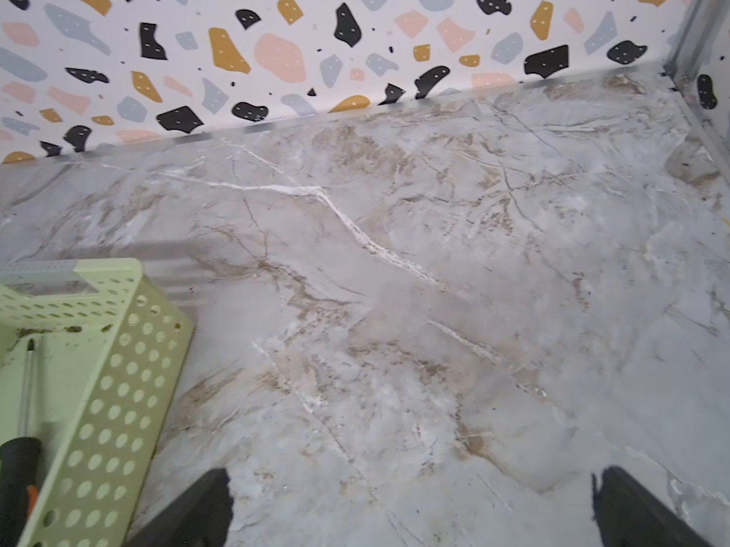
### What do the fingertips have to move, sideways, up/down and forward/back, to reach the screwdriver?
0.292 m left, 0.171 m down, 0.106 m forward

